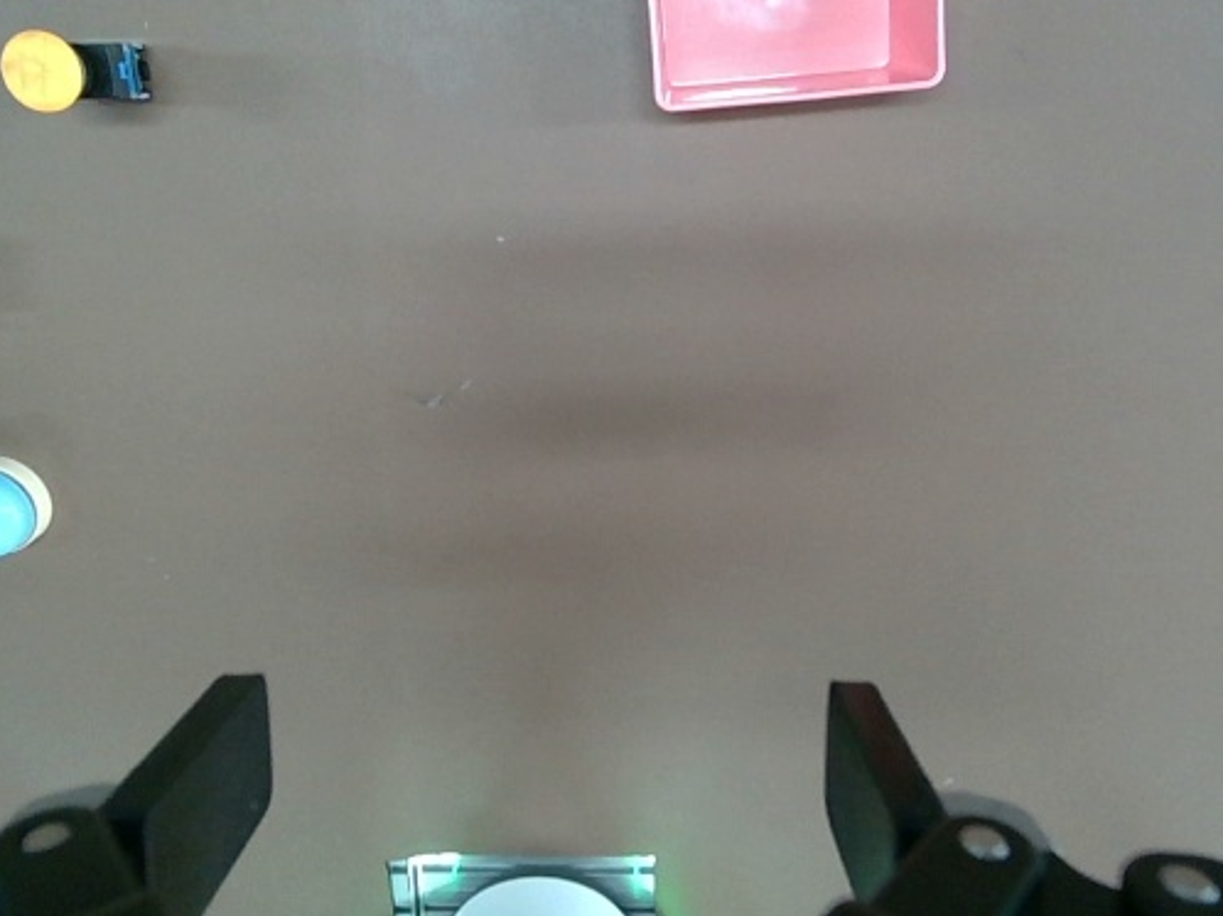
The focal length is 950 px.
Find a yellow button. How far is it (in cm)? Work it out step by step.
Location: (42, 72)
Edge pixels: (16, 97), (68, 45)
Size in pixels = sqrt((68 - 16)**2 + (97 - 45)**2) = 74 px
True size ~ 3.7 cm
Distance = focal length * true size / size in pixels = 950 * 3.7 / 74 = 47.5 cm
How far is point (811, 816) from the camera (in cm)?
68.3
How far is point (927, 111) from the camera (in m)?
0.54
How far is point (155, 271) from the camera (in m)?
0.57
